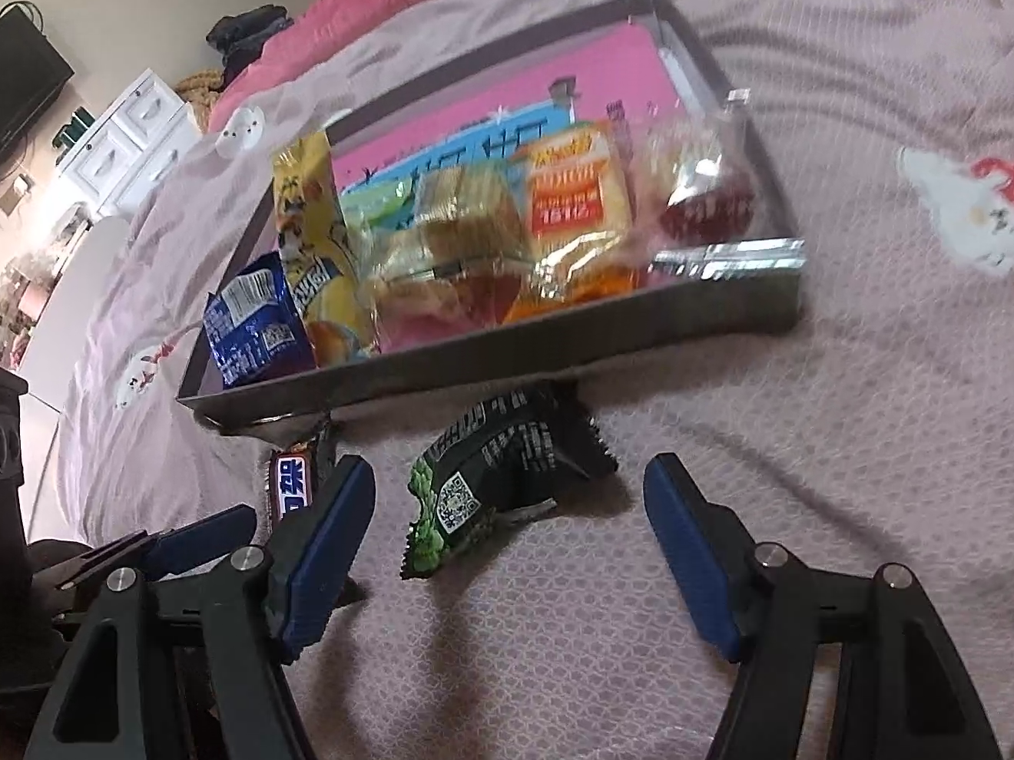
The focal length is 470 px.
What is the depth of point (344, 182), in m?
0.312
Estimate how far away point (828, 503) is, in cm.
9.2
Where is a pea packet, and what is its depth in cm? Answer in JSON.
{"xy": [495, 477], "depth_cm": 12.4}
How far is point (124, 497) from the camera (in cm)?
25.5
